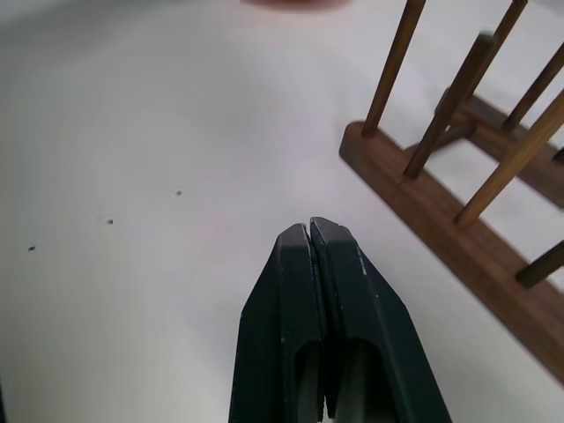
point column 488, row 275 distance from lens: 6 inches
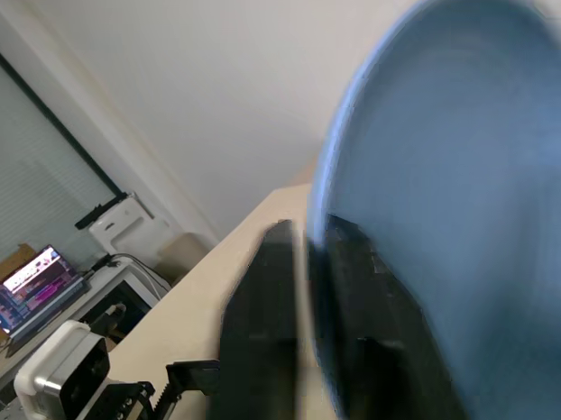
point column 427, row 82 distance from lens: 5 inches
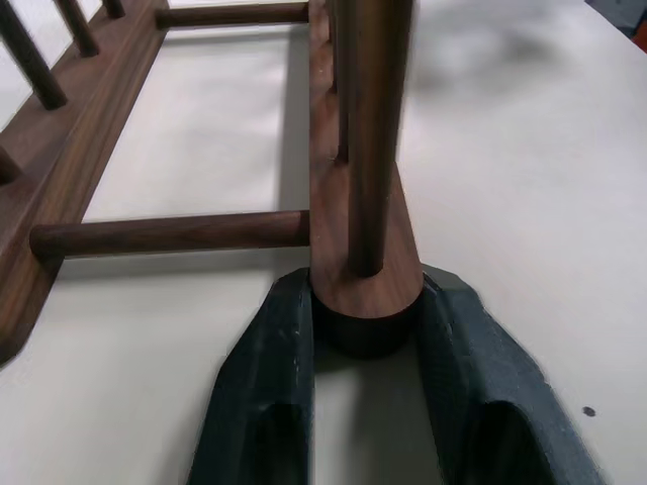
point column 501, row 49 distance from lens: 7 inches
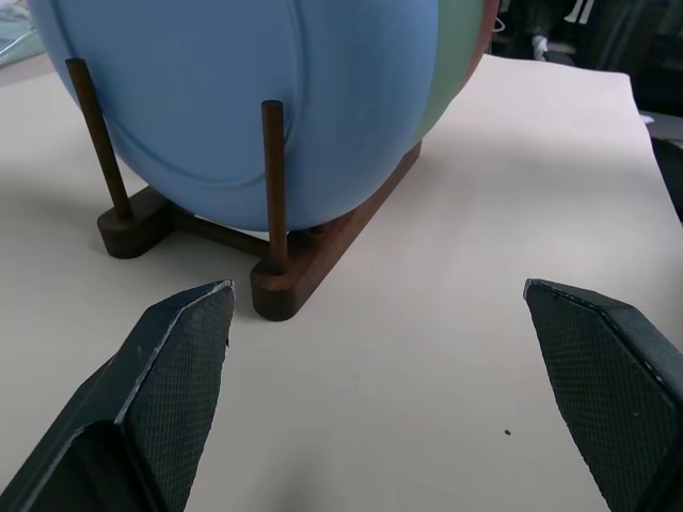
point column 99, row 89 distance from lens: 7 inches
